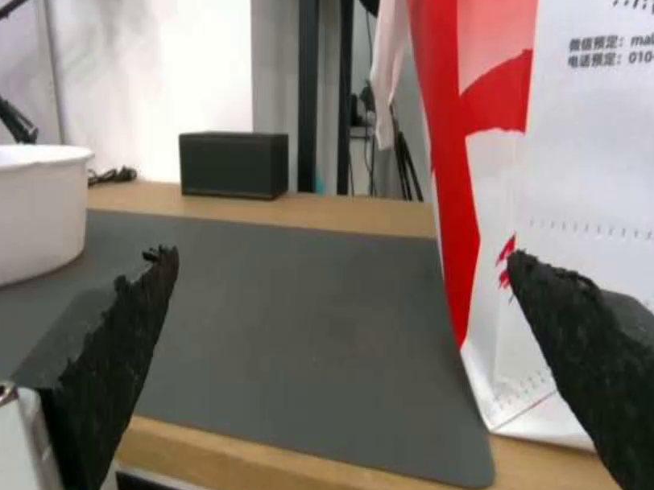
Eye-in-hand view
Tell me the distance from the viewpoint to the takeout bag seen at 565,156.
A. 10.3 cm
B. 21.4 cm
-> B
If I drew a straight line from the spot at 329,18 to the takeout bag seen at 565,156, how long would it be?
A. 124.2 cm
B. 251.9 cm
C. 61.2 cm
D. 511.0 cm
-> A
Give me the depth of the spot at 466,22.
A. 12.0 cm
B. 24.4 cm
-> B
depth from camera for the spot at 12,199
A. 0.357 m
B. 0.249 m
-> A
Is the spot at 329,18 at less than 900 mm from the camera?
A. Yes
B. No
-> B
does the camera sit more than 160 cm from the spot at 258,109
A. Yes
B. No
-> B
